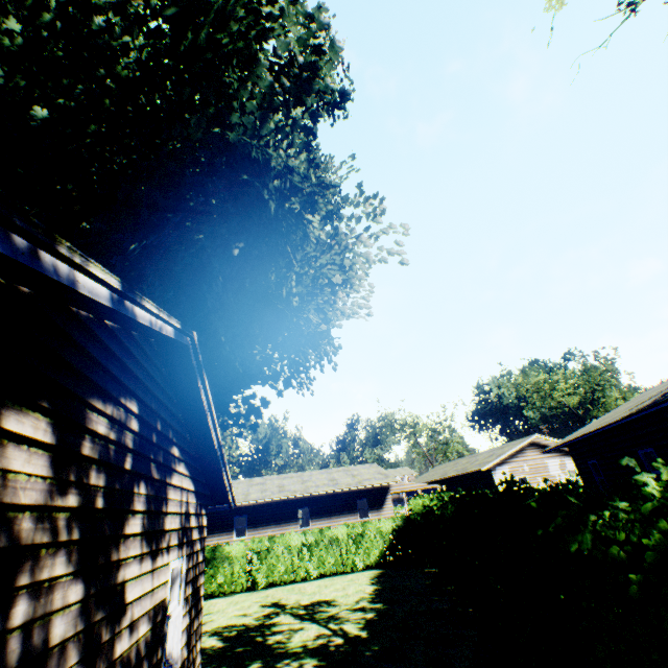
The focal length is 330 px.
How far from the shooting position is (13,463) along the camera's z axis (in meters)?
2.30

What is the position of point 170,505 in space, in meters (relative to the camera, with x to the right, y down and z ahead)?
(-2.76, 2.90, 5.65)

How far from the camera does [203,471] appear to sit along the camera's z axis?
8133 millimetres

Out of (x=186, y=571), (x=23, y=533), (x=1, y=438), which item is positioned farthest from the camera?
(x=186, y=571)

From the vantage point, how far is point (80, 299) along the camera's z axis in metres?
2.43

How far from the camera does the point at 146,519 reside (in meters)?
4.59

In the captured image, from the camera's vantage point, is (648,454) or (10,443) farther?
(648,454)

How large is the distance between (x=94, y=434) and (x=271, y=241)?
22.0 feet

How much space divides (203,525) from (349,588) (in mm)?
9828

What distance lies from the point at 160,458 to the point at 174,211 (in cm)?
836

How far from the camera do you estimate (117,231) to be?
893 centimetres

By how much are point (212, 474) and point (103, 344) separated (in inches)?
228

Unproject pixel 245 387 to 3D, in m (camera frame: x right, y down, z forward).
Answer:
(-4.88, 2.97, 18.47)

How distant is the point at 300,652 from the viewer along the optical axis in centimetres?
846

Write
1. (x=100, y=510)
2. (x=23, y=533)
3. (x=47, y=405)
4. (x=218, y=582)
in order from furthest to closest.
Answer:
(x=218, y=582), (x=100, y=510), (x=47, y=405), (x=23, y=533)

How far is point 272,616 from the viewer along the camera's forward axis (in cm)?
1193

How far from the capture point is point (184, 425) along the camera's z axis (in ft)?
22.1

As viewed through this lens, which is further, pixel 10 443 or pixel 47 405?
pixel 47 405

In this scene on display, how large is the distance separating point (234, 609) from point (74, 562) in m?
14.3

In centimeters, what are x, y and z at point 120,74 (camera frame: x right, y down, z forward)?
(-424, -515, 664)

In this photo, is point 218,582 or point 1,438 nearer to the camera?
point 1,438

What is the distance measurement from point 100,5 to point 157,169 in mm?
3374

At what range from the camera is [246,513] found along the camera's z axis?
88.2ft
